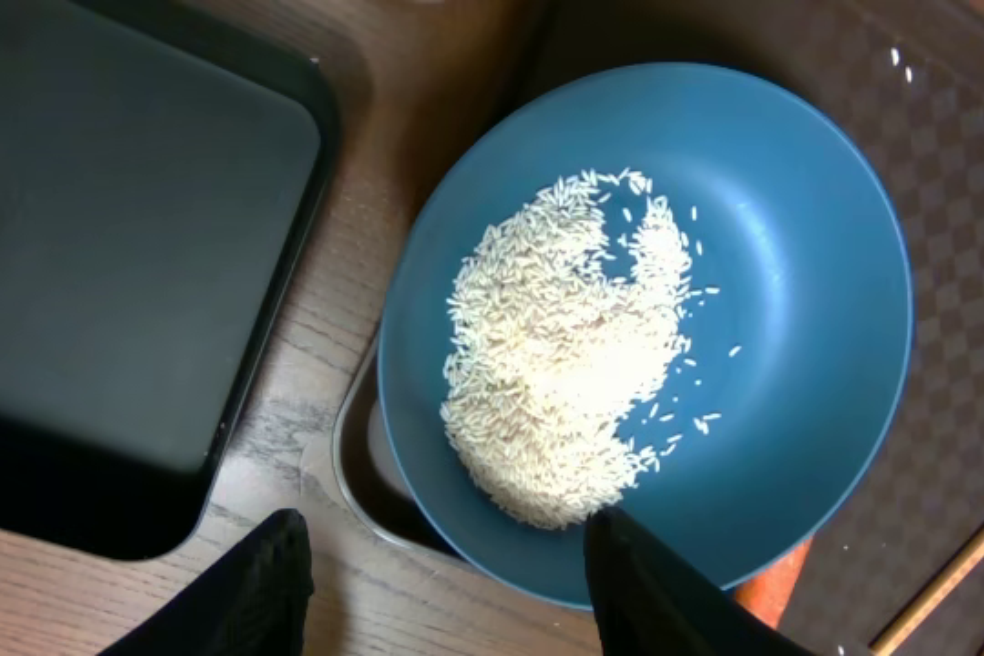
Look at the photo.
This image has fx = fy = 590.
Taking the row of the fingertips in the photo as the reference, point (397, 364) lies above it.
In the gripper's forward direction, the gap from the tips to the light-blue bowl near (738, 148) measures 16.0 centimetres.
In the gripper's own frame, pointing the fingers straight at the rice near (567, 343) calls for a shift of 5.0 centimetres to the right and 4.2 centimetres down.
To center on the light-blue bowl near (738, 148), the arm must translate right.
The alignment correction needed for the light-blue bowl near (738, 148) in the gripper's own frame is 11.0 centimetres to the right and 3.6 centimetres up.
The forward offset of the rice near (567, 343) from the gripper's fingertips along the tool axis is 14.9 centimetres.
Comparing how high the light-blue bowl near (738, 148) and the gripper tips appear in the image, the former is higher.
